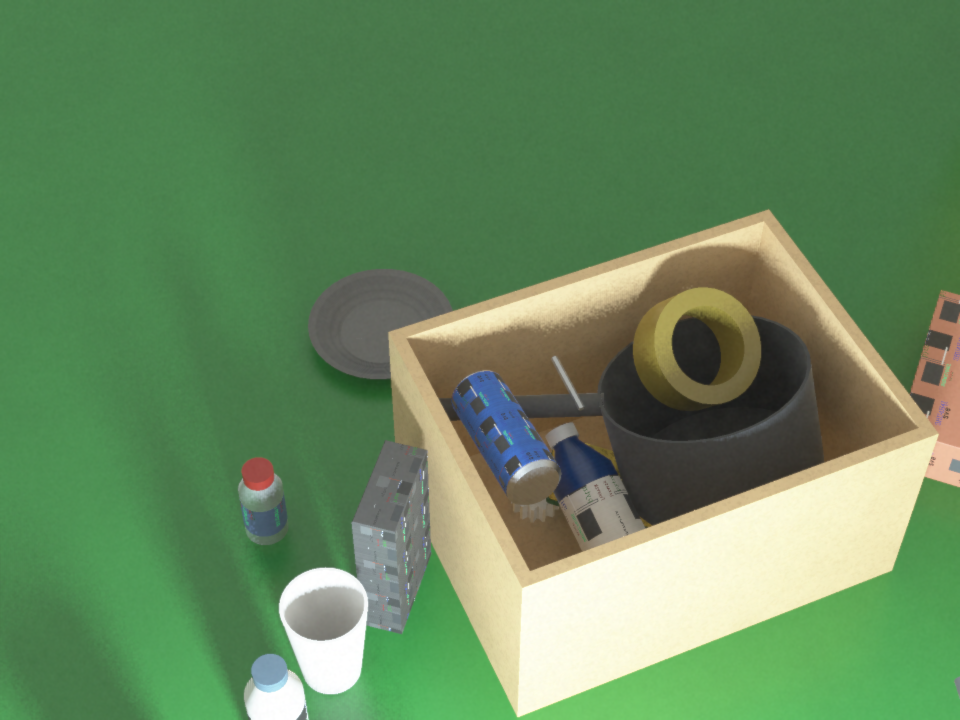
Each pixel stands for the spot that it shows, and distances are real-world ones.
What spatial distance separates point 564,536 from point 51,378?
22.71 inches

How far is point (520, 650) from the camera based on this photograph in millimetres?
1467

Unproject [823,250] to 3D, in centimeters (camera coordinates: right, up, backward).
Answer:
(39.0, 12.4, -193.4)

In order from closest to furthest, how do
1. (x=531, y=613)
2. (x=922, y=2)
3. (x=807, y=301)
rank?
(x=531, y=613) < (x=807, y=301) < (x=922, y=2)

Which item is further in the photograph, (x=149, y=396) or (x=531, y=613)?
(x=149, y=396)

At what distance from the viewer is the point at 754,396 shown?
1.701m

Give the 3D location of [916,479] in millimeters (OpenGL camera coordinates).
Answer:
(394, -108, -1538)

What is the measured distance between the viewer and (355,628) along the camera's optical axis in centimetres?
149.1

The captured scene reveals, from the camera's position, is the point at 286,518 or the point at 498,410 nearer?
the point at 498,410

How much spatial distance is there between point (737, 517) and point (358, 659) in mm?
370

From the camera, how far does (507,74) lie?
2.127 m

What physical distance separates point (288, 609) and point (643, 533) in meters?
0.334

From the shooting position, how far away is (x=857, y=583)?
165.0cm

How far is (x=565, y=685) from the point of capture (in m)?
1.552

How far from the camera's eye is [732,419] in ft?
5.586

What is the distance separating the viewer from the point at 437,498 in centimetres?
159.0

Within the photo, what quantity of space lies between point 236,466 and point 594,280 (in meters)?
0.421
